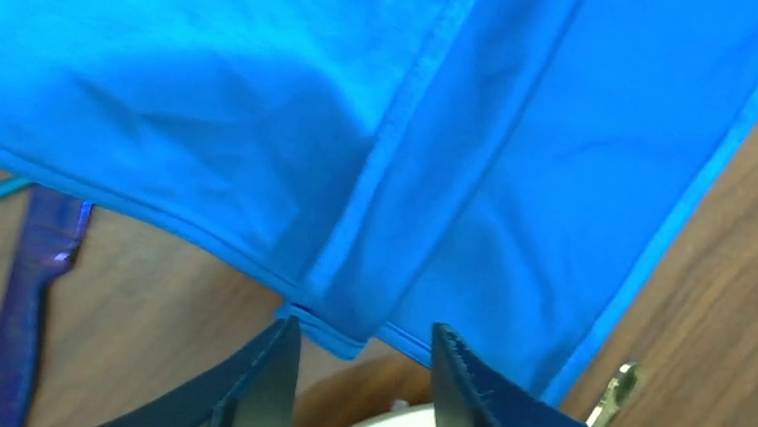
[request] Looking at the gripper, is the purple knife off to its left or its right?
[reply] left
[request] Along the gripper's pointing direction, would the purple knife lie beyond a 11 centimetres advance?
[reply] nope
